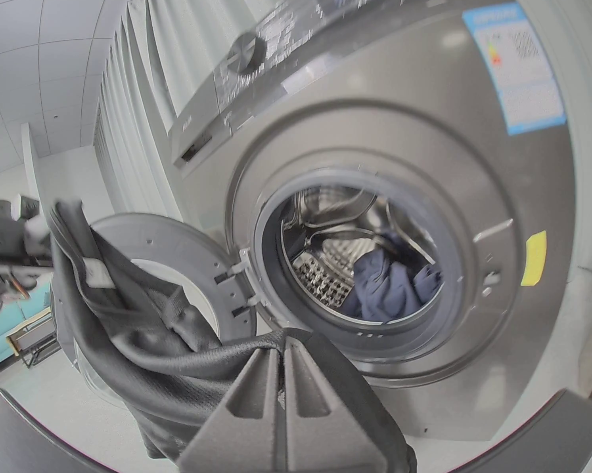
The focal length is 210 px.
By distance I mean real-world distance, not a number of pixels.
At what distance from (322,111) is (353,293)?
1.511 feet

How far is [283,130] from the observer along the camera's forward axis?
0.795 feet

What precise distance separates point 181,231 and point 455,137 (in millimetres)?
401

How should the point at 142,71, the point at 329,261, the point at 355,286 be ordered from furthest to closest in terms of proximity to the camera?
the point at 142,71
the point at 329,261
the point at 355,286

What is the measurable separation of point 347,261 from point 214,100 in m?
0.527

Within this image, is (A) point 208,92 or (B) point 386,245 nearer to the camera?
(A) point 208,92

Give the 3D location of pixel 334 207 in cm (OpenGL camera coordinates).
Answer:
(10.9, 8.0, -57.6)

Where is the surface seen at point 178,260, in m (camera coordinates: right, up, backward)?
(-0.209, -0.045, -0.332)

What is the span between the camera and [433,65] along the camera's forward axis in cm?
12.6

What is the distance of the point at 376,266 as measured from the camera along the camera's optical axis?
462mm

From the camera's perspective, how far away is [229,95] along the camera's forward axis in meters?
0.241

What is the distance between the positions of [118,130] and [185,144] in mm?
2050

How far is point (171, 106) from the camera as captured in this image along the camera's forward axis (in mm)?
1028

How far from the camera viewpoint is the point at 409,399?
29.3 cm

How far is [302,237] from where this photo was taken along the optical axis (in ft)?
2.119

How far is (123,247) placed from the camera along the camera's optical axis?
0.959 ft

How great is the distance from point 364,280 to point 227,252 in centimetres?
32.5

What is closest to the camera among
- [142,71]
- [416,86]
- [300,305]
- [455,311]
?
[416,86]

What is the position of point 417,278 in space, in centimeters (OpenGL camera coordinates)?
(27.6, -9.6, -43.1)

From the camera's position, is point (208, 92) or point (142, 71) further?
point (142, 71)

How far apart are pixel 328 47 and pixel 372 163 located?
0.130 metres

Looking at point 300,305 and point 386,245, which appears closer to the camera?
point 300,305

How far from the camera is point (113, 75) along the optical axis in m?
1.140
